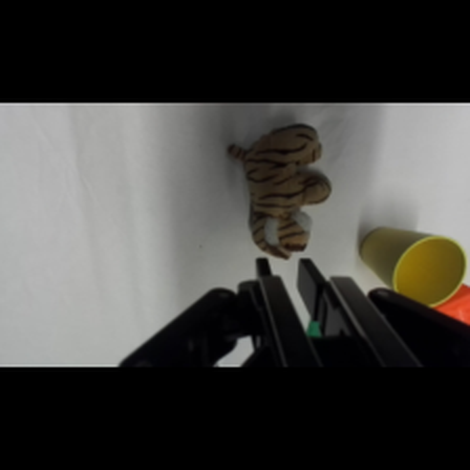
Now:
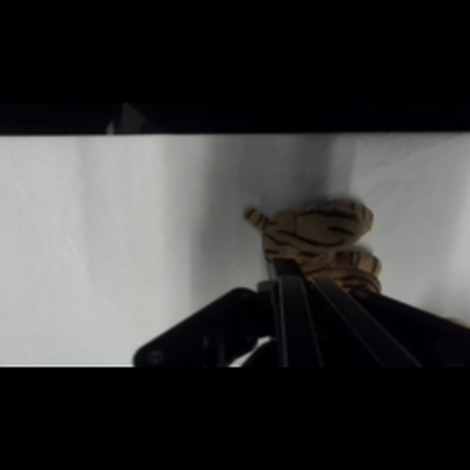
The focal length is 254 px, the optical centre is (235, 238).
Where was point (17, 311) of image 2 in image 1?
[45, 241]
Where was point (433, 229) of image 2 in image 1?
[367, 155]
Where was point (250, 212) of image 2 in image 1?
[231, 147]
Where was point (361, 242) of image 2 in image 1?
[316, 167]
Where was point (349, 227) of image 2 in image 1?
[303, 149]
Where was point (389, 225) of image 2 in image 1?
[335, 153]
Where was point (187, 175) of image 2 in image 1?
[180, 118]
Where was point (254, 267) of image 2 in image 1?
[237, 192]
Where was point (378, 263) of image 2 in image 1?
[328, 182]
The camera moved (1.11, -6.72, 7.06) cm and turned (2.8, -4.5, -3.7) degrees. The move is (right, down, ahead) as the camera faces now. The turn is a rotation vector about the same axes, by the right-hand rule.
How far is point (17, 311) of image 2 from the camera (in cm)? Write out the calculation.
Match in image 1: (45, 241)
Lens distortion: small
Without the rotation = (45, 241) rotated by (-2.8, 4.5, 3.7) degrees = (74, 242)
Disparity in y = 242 − 311 = -69 px
Pixels from centre = 242 − 238 = 4 px
Depth = (focal length × move down − pixels from centre × move ahead) ÷ disparity = (254 × (-6.72) − 4 × 7.06) ÷ (-69) = (-1706.88 − 28.24) ÷ (-69) = -1735.12 ÷ (-69) = 25.1 cm
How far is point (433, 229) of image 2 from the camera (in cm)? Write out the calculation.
Match in image 1: (367, 155)
Lens distortion: small
Without the rotation = (367, 155) rotated by (-2.8, 4.5, 3.7) degrees = (396, 175)
Disparity in y = 175 − 229 = -54 px
Pixels from centre = 175 − 238 = -63 px
Depth = (focal length × move down − pixels from centre × move ahead) ÷ disparity = (254 × (-6.72) − (-63) × 7.06) ÷ (-54) = (-1706.88 − (-444.78)) ÷ (-54) = -1262.1 ÷ (-54) = 23.4 cm
